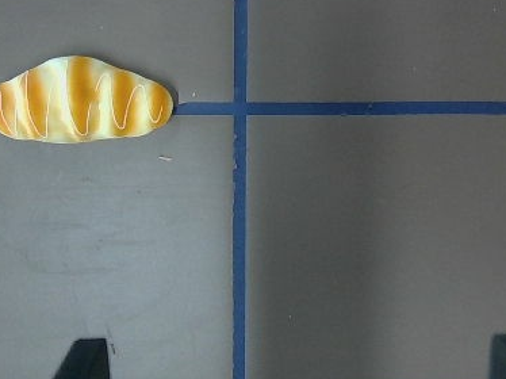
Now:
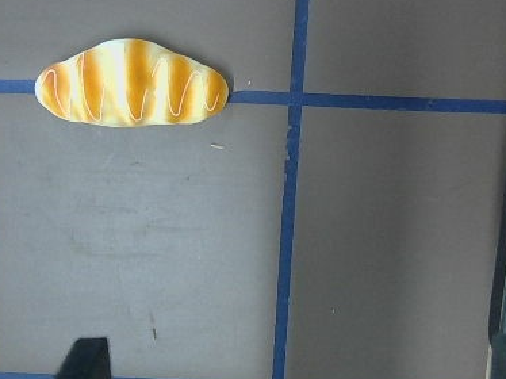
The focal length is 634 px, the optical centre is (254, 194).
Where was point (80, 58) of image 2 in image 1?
[24, 77]
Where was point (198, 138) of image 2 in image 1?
[145, 151]
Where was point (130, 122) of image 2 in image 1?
[77, 138]
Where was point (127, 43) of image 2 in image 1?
[70, 61]
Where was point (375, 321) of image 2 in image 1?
[332, 325]
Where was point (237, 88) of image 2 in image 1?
[182, 100]
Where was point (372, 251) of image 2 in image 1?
[324, 254]
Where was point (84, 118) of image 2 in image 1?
[31, 135]
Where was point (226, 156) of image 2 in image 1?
[175, 167]
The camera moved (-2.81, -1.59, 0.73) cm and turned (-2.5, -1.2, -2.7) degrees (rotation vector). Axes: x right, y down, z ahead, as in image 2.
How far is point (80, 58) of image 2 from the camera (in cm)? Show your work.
Same point in image 1: (24, 77)
Lens distortion: small
Without the rotation = (24, 77) rotated by (2.5, 1.2, 2.7) degrees = (43, 39)
Shift in x = 43 - 80 = -37 px
Pixels from centre = 43 - 254 = -211 px
Depth = (focal length * move right - pixels from centre * move ahead) / shift = (634 * (-2.81) - (-211) * 0.73) / (-37) = (-1781.54 - (-154.03)) / (-37) = -1627.51 / (-37) = 44.0 cm
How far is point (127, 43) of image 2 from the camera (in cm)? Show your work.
Same point in image 1: (70, 61)
Lens distortion: small
Without the rotation = (70, 61) rotated by (2.5, 1.2, 2.7) degrees = (90, 24)
Shift in x = 90 - 127 = -37 px
Pixels from centre = 90 - 254 = -164 px
Depth = (focal length * move right - pixels from centre * move ahead) / shift = (634 * (-2.81) - (-164) * 0.73) / (-37) = (-1781.54 - (-119.72)) / (-37) = -1661.82 / (-37) = 44.9 cm
